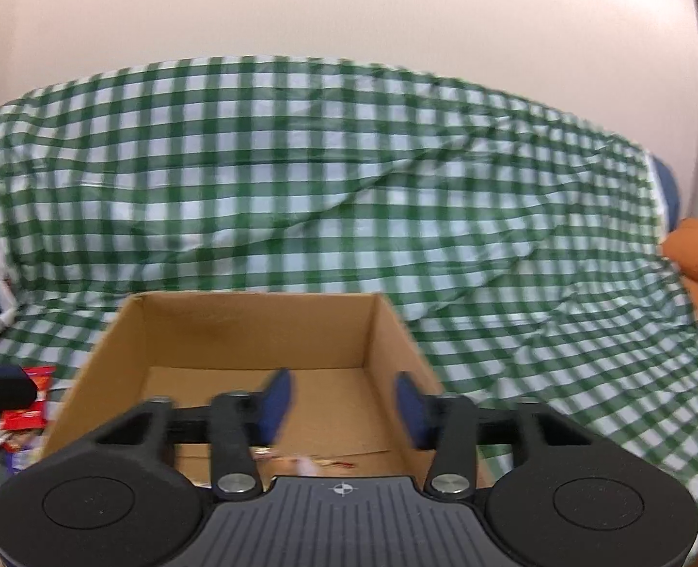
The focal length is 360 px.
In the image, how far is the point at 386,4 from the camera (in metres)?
0.613

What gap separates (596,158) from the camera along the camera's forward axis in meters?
0.747

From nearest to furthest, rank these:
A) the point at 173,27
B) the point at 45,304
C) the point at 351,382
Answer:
the point at 351,382 < the point at 45,304 < the point at 173,27

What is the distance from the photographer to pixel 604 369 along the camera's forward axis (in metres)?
0.499

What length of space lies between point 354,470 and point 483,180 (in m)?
0.591

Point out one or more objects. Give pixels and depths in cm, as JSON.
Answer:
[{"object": "small wrapper", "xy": [309, 463], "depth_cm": 30.2}]

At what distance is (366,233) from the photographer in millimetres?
634

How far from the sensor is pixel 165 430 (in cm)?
7.2

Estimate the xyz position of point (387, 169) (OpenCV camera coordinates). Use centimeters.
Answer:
(6.7, -20.2, 61.8)

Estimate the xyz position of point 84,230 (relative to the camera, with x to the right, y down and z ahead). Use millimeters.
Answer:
(-455, -94, 500)

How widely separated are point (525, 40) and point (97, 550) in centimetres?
106.5

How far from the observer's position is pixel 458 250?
63.5 centimetres

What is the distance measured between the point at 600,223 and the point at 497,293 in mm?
412

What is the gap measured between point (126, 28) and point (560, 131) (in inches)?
40.15

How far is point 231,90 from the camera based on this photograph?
0.547 metres

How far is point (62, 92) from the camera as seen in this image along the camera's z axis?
46.4 cm

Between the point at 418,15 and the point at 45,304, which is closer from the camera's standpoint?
the point at 45,304

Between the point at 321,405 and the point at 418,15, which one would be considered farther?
the point at 418,15
